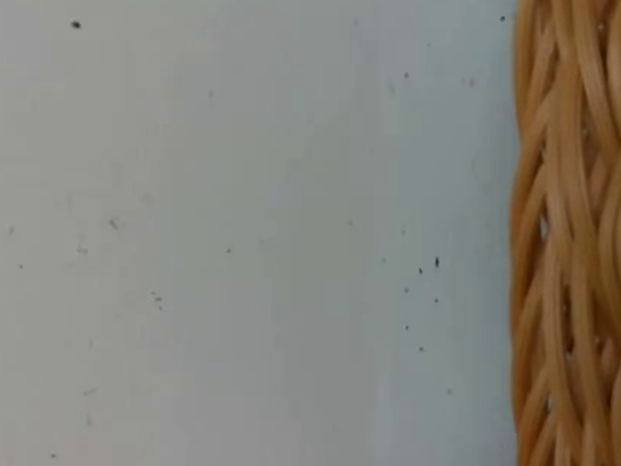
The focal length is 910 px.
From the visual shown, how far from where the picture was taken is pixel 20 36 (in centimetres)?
20.5

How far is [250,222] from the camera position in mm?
227

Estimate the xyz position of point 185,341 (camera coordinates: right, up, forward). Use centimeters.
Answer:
(-3.0, -2.6, 21.9)

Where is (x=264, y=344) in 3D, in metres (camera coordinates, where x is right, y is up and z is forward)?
(-0.012, -0.028, 0.228)

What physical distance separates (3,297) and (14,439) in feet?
0.103

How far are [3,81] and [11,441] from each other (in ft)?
0.255

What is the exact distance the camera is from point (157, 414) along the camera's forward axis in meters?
0.216

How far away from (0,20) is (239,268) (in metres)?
0.075

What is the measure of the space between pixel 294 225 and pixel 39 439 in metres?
0.079

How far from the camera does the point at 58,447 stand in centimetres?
20.7

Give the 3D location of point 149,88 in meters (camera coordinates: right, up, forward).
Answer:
(-0.037, 0.033, 0.217)

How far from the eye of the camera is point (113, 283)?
0.696 ft

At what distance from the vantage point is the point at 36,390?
205 millimetres

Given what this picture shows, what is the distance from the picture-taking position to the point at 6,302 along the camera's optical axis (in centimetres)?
20.2

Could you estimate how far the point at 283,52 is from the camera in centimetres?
23.3

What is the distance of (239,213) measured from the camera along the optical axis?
0.740ft

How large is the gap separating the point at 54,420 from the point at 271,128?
0.283 ft

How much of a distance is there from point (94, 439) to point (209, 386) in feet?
0.096
